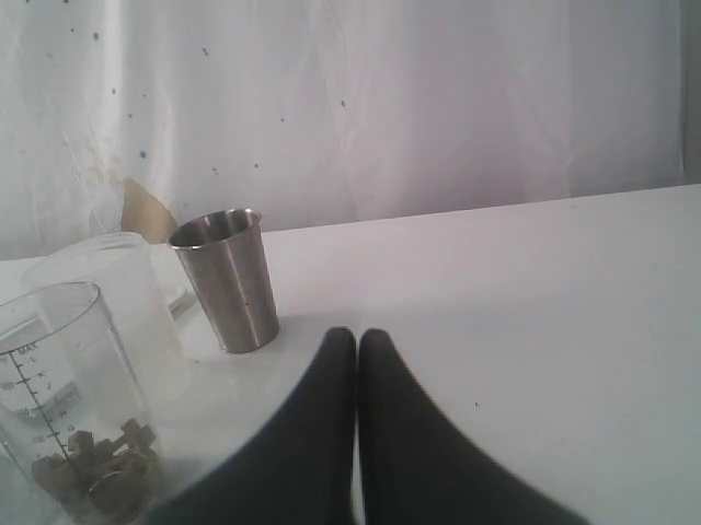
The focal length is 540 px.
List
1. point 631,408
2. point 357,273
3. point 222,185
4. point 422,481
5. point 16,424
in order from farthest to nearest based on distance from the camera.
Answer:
point 222,185, point 357,273, point 631,408, point 16,424, point 422,481

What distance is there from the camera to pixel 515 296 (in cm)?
52.0

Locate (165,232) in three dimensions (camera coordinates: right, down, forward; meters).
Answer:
(-0.312, -0.011, 0.920)

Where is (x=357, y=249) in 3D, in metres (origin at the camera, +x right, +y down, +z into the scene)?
(0.010, 0.015, 0.705)

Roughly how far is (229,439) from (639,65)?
63.8 cm

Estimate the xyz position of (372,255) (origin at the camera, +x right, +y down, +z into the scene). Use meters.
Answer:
(0.029, 0.021, 0.681)

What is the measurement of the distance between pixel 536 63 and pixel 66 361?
631mm

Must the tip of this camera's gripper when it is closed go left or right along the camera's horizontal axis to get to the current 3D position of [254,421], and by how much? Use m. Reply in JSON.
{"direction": "left", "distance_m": 0.077}

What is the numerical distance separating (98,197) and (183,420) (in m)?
0.594

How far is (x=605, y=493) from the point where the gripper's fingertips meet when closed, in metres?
0.260

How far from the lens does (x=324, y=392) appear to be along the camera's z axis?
3.48 inches

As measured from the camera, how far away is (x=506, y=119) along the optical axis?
0.734 metres

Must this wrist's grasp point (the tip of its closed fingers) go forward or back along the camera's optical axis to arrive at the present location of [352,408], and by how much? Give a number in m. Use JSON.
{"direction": "back", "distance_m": 0.028}

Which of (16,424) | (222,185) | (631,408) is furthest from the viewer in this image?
(222,185)

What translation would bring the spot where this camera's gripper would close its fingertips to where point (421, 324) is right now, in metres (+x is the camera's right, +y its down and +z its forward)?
(0.066, 0.047, 0.388)

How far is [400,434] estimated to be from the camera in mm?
77

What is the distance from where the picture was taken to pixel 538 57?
0.694m

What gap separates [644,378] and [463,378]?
4.93 inches

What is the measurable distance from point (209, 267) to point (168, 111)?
44.7cm

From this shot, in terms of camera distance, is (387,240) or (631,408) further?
(387,240)

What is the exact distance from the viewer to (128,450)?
34.6cm

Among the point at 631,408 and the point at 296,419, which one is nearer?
the point at 296,419

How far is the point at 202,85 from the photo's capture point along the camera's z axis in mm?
797

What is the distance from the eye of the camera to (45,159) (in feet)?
2.992

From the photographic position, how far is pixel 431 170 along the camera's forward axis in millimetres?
784

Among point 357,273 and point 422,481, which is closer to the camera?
point 422,481

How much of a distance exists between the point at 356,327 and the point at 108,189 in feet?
1.913
